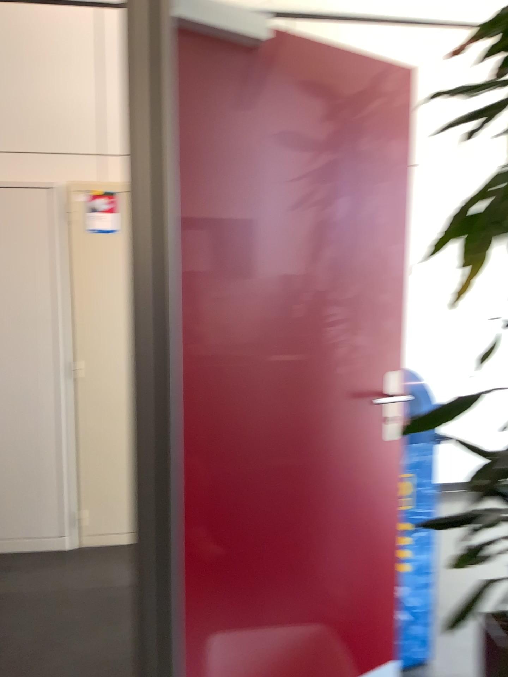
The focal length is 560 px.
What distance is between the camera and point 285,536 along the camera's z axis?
1.68m

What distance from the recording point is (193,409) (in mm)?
1486

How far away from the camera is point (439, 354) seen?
3633 mm

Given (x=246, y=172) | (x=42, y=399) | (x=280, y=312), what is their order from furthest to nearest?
(x=42, y=399), (x=280, y=312), (x=246, y=172)

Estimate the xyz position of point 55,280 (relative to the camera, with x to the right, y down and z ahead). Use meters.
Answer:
(-1.00, -0.28, 2.83)

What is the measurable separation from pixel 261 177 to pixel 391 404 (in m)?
0.85

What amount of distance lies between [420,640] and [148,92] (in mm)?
2051

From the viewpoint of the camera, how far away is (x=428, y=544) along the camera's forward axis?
2.06 m

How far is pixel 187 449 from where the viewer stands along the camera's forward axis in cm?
149

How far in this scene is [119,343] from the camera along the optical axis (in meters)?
2.95

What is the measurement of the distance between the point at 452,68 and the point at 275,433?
281cm

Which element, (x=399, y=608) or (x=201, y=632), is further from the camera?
(x=399, y=608)

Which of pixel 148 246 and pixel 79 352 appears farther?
pixel 79 352

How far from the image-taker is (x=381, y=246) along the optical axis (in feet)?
5.84

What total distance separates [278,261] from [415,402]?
834 mm

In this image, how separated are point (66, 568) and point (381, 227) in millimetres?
2203

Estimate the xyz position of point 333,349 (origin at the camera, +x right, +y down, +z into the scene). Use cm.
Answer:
(24, 4, 171)

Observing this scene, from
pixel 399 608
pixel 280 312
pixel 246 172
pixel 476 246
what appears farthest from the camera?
pixel 399 608

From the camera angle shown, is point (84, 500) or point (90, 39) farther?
point (90, 39)

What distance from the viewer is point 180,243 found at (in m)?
1.42

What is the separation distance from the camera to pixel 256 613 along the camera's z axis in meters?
1.65

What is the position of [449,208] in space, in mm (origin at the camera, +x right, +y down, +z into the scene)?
(1198, -785, 3467)

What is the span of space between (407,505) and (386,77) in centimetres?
141
